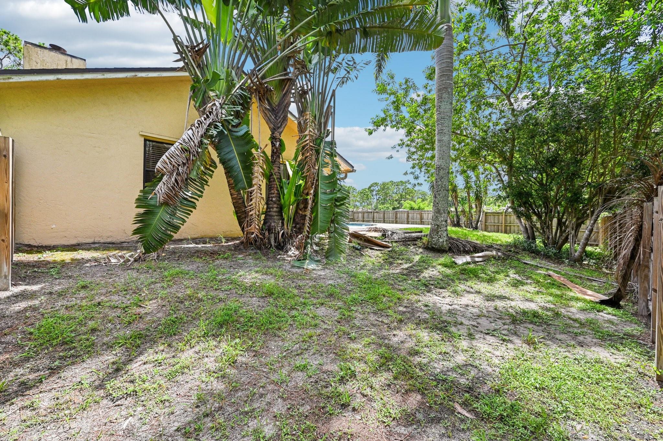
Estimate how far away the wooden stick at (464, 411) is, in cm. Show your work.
Edge pixels: (453, 402), (473, 418)
Actual size: about 18.7 cm
Size in pixels = sqrt((473 - 453)^2 + (418 - 402)^2) = 26 px
Focal length: about 260 px
Distance = focal length * actual size / size in pixels = 260 * 18.7 / 26 = 187.0 cm
